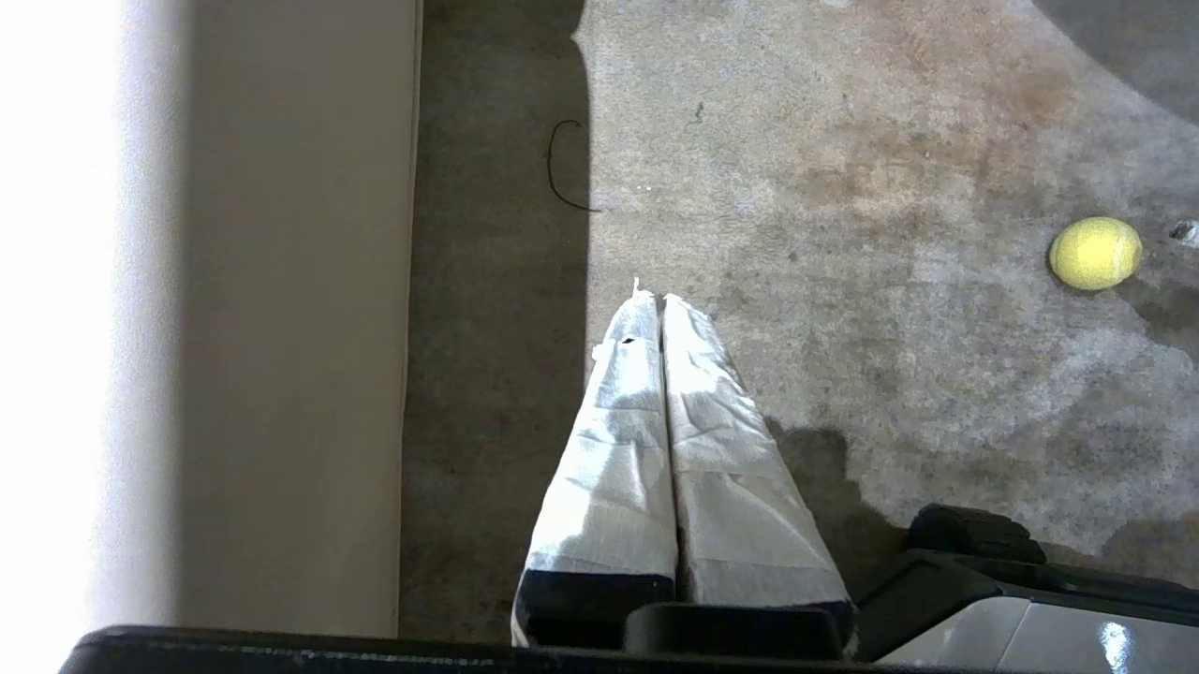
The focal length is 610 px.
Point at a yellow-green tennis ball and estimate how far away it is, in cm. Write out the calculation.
Pixel: (1097, 246)
Endpoints: (1095, 217), (1095, 289)
Size in the image = 289 − 217 = 72 px
Actual size ≈ 6.5 cm
Depth = focal length × actual size / size in the image = 610 × 6.5 / 72 = 55.1 cm
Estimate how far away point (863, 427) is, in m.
0.59
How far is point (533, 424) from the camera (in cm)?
59.4
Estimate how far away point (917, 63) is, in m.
0.59
